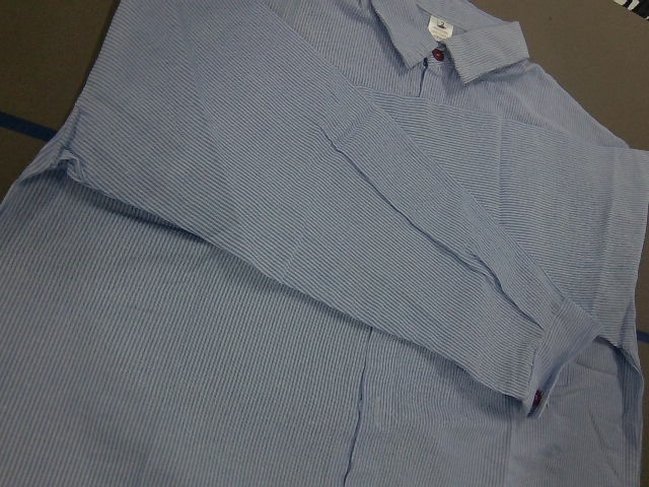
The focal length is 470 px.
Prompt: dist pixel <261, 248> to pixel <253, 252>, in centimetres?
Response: Approx. 0.7 cm

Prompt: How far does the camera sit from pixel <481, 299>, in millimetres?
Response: Approx. 400 mm

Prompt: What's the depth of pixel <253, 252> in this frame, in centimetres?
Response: Approx. 34.1 cm

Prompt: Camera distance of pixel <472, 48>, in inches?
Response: Approx. 18.0 in

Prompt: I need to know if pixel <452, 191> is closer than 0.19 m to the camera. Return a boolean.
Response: False

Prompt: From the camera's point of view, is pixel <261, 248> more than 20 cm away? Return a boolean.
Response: True

